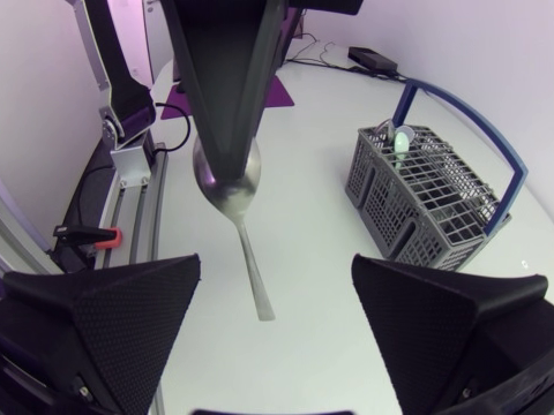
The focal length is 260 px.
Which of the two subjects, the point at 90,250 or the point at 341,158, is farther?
the point at 341,158

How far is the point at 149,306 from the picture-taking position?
0.067m

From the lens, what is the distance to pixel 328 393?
0.227 meters

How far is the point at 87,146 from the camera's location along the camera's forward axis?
1610mm

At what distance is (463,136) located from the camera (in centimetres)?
62.0

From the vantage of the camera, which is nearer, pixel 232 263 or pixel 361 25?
pixel 232 263

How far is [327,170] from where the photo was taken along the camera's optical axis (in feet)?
1.560

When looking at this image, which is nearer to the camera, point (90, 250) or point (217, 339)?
point (217, 339)

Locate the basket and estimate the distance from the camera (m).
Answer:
(428, 190), 0.270 m

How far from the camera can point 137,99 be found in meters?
0.324

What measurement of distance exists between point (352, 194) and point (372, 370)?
0.269 metres

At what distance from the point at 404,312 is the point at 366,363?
0.247 m

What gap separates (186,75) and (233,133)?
1.05 inches

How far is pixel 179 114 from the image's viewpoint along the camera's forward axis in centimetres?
60.6

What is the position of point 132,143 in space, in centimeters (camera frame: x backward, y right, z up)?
(-35.4, -22.5, 9.7)

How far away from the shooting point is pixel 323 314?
0.294 metres

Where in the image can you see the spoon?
(233,186)

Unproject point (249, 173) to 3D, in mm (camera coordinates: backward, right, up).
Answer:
(-110, -11, 14)

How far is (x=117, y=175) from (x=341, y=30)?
1.572 meters
